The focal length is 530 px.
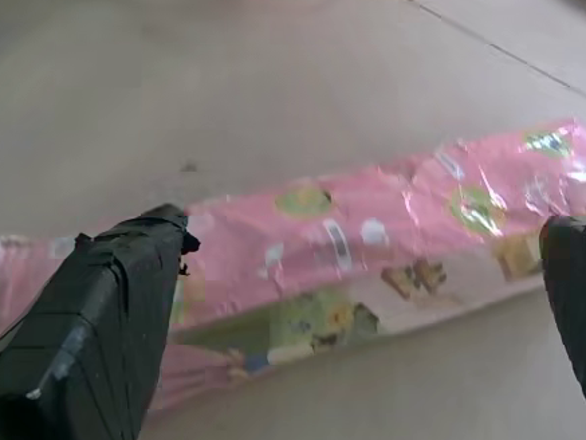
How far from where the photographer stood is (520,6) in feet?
1.27

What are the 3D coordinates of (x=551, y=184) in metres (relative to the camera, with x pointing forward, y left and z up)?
(0.230, -0.115, 0.016)

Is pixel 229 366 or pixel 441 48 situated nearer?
pixel 229 366

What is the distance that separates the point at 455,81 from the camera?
33.7 centimetres

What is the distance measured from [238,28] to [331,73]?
0.233 ft

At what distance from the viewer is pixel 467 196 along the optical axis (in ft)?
0.73

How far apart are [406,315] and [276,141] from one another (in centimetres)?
12.3

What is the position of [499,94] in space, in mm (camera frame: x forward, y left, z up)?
(334, -134, 81)

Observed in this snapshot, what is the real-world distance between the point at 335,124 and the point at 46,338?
0.855 feet

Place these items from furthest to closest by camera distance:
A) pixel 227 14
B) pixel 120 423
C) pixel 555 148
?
pixel 227 14, pixel 555 148, pixel 120 423

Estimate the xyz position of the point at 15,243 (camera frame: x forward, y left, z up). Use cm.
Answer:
(20.6, 10.7, -0.9)

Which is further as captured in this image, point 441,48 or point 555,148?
point 441,48

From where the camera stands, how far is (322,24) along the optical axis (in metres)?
0.35

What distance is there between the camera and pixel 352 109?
314 millimetres

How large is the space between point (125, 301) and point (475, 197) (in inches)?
7.10

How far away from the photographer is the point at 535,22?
0.38m

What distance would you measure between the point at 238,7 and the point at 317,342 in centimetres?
24.2

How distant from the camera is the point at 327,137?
0.30 metres

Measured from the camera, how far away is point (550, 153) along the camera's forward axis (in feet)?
0.80

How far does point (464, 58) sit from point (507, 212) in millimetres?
170

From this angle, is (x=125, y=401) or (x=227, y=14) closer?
(x=125, y=401)

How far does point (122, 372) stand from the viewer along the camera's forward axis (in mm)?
74

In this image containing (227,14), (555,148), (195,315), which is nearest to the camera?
(195,315)
